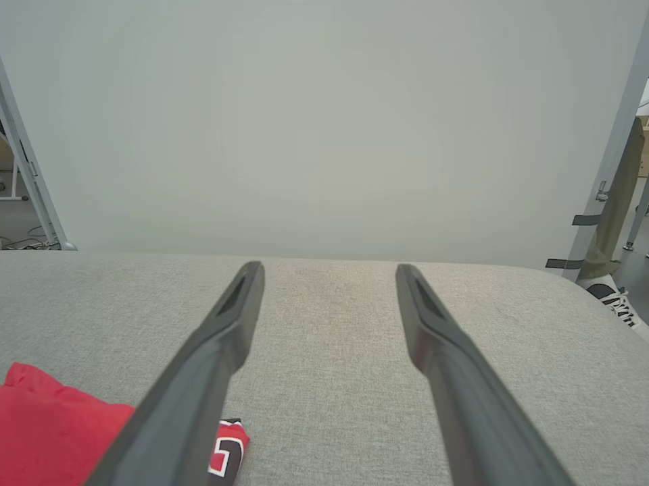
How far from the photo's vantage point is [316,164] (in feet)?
2.12

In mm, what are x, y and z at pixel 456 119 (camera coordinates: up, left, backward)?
(212, -226, -570)

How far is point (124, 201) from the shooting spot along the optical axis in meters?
0.77

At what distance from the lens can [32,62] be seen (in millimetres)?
644

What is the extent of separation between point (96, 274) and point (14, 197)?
7.787 feet

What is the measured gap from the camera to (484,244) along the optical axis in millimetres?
663

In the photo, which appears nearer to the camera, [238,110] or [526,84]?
[526,84]

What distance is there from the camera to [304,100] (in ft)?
1.96

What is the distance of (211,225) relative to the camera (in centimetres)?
75.0

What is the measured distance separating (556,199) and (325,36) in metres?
0.50

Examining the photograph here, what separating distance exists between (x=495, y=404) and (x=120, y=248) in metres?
0.95

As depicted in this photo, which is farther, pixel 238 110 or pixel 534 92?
pixel 238 110

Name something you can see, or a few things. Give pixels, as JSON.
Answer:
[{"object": "garment", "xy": [22, 426]}]

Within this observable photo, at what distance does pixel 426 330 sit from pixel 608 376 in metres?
0.35

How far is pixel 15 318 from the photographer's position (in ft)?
1.20

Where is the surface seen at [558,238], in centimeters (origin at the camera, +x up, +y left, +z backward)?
(0.9, -44.7, -63.5)

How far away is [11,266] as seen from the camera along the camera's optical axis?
0.48 metres

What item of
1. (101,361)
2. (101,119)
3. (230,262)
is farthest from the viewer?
(101,119)
